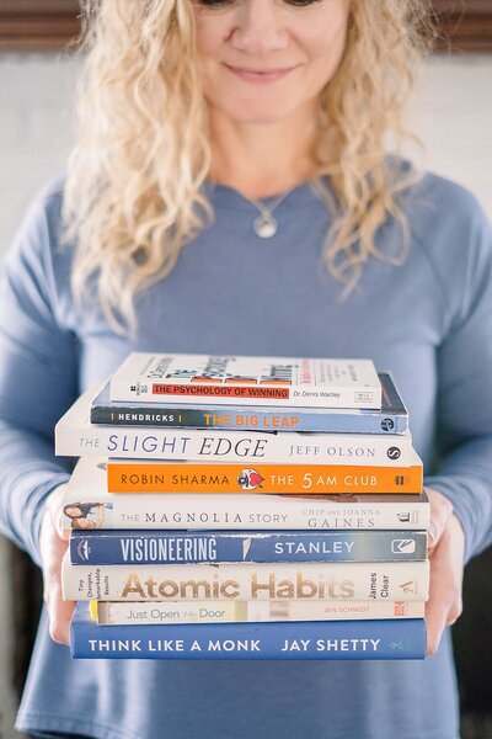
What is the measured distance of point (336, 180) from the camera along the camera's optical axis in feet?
3.59

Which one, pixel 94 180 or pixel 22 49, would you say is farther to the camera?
pixel 22 49

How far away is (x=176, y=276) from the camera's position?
42.0 inches

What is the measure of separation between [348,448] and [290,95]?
47 cm

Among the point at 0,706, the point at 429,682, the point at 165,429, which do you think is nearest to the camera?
the point at 165,429

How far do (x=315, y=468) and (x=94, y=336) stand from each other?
0.44 metres

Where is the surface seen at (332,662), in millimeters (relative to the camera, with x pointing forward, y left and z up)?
(1011, -103, -346)

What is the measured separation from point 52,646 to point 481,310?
26.6 inches

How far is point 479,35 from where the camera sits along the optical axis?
1.53 meters

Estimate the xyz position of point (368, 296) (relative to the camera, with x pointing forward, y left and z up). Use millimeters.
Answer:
(1058, -152, 91)

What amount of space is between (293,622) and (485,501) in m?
0.33

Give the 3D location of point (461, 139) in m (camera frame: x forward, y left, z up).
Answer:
(1.70, -0.43, 0.46)

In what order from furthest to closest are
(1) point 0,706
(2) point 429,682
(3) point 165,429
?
1. (1) point 0,706
2. (2) point 429,682
3. (3) point 165,429

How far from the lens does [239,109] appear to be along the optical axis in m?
1.01

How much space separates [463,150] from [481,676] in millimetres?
1010

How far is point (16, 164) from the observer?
1.76m

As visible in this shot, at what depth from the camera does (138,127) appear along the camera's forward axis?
1.09 m

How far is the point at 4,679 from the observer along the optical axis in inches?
59.9

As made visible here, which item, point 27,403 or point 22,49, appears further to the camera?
point 22,49

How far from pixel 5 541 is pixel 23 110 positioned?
2.81ft

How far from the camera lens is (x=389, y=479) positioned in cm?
75

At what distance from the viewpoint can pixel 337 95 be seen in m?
1.10

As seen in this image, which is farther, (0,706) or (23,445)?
(0,706)
